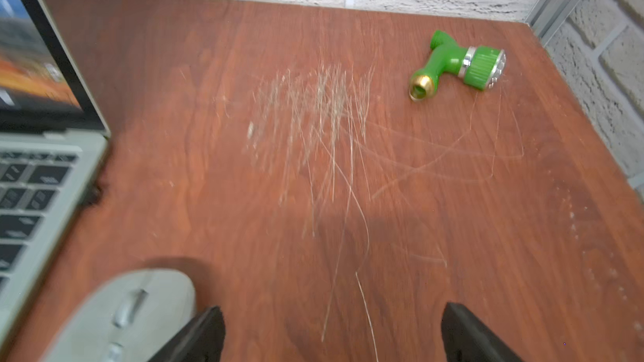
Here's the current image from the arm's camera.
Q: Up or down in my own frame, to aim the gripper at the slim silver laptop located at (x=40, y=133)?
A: up
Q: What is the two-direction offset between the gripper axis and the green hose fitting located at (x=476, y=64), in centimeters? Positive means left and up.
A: [-14.3, +6.0]
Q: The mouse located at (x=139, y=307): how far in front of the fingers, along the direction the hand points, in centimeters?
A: 3.4
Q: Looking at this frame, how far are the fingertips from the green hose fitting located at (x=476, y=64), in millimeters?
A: 273
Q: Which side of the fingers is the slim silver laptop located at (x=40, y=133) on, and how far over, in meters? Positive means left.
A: +0.229
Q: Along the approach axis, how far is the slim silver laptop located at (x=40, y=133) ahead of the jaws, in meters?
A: 0.130
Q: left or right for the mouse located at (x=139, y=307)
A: left
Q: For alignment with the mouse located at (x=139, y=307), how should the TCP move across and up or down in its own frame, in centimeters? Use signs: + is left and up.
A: [+10.6, -3.7]
